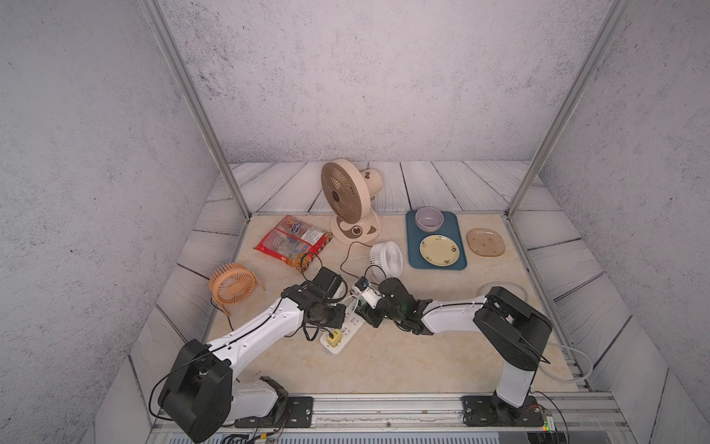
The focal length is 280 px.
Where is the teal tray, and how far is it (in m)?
(450, 227), 1.164 m
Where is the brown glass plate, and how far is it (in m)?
(485, 242), 1.127 m
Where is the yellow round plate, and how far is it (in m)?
(436, 249), 1.094 m
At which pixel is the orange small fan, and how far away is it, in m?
(230, 282), 0.889 m
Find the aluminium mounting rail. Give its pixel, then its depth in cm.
(585, 419), 73.3 cm
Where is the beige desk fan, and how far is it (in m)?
(348, 191), 0.935 m
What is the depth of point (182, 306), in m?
0.83
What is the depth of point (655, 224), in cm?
64.8
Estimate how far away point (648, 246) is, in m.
0.67
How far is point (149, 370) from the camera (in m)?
0.71
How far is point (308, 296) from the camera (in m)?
0.61
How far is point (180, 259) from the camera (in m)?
0.81
